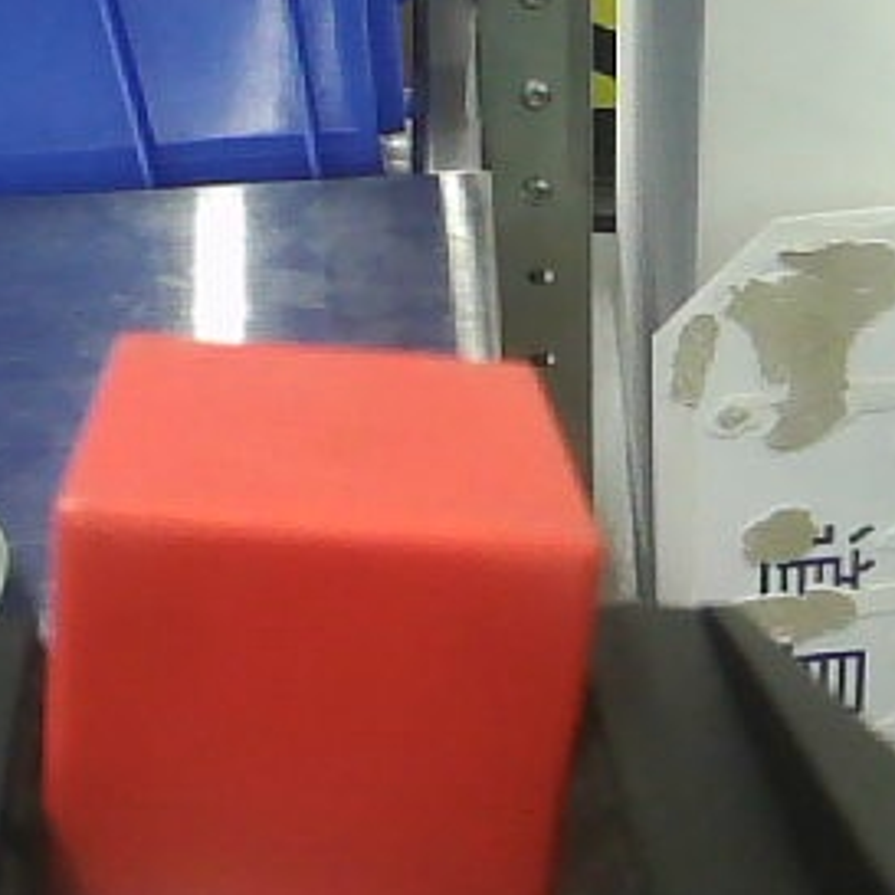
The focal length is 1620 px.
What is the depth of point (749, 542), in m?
0.92
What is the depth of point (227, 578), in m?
0.09
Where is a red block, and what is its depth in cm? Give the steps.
Location: (332, 549)
Endpoints: (54, 642), (580, 685)
Span in pixels = sqrt((580 - 54)^2 + (685 - 642)^2) = 528 px
Actual span: about 3.2 cm
Depth = focal length * actual span / span in pixels = 1620 * 3.2 / 528 = 9.8 cm
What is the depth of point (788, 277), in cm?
84.1
